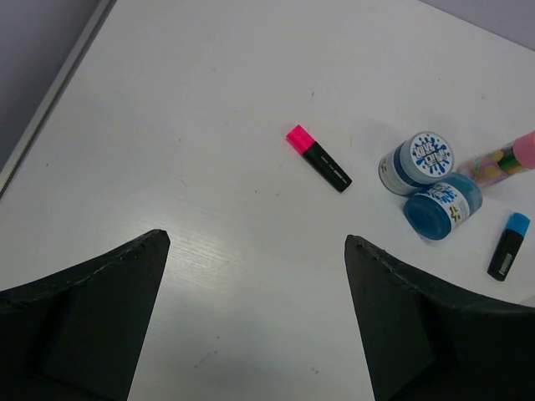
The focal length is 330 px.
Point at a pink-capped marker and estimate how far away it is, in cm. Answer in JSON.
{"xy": [299, 138], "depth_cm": 42.5}
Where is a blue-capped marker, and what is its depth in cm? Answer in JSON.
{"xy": [517, 225], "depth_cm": 46.3}
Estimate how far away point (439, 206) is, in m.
0.39
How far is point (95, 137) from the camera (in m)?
0.39
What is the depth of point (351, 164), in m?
0.45
